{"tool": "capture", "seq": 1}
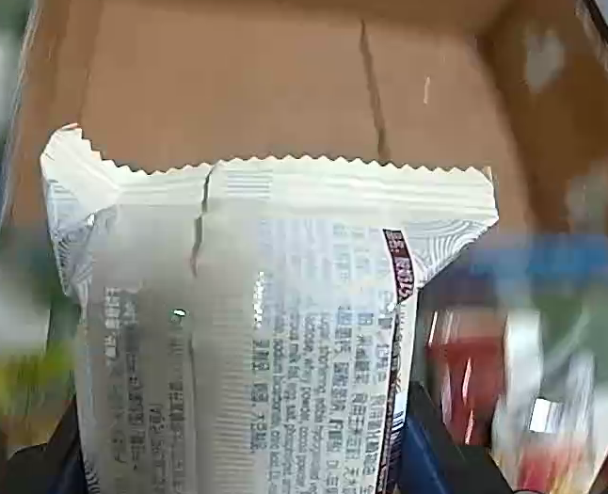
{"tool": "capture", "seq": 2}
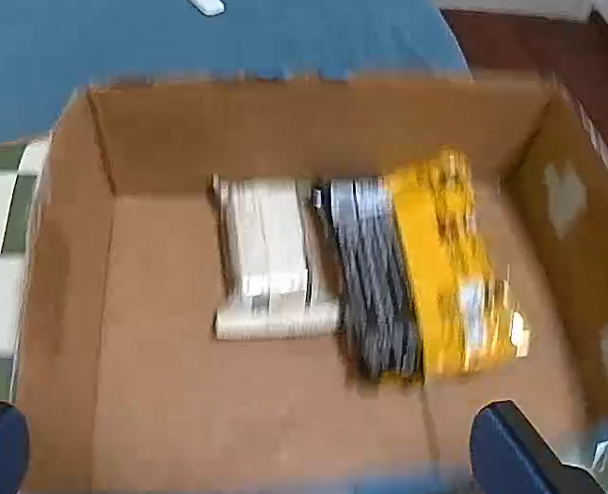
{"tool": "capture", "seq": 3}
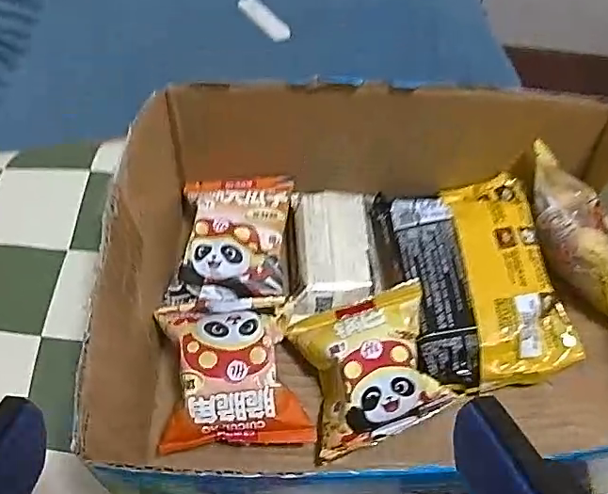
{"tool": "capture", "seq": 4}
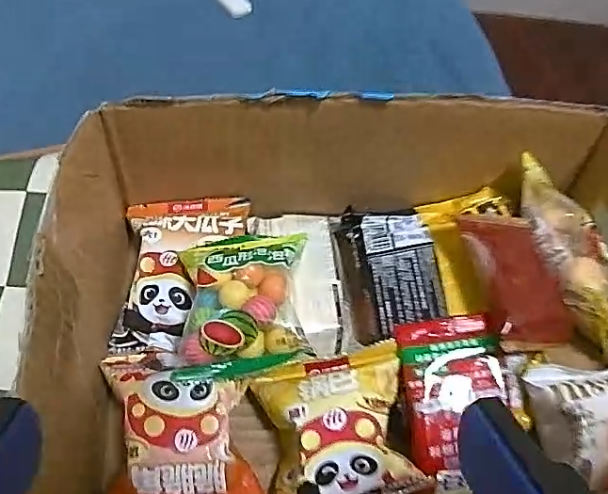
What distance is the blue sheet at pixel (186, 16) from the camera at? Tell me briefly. Maybe 103.3 cm.
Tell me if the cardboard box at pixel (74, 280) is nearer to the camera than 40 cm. yes
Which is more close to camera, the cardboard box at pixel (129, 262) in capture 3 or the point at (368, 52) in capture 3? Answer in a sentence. It looks like the cardboard box at pixel (129, 262) in capture 3 is nearer.
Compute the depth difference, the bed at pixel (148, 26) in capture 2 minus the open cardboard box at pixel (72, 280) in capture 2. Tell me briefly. By about 72.8 cm.
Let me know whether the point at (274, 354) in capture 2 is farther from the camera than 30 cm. yes
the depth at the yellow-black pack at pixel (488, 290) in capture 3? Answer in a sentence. The yellow-black pack at pixel (488, 290) in capture 3 sits about 34.9 cm away.
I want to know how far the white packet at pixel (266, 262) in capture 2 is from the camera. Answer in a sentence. It's about 36.1 cm away.
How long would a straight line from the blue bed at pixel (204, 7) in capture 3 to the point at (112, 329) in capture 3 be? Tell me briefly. Approximately 107.0 cm.
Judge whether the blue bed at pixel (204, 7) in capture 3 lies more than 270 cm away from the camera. no
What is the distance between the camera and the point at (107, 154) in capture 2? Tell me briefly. 37.5 cm or so.
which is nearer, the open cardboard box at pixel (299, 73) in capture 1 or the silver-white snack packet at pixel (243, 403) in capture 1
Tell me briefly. The silver-white snack packet, I think.
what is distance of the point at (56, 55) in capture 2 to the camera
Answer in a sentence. Its depth is about 97.4 cm.
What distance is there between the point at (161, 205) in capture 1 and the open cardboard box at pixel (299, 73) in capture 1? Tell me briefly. Just about 32.0 cm.
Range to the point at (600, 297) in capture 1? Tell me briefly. Looks like 37.3 cm.
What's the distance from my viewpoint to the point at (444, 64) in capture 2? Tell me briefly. Close to 106.9 cm.
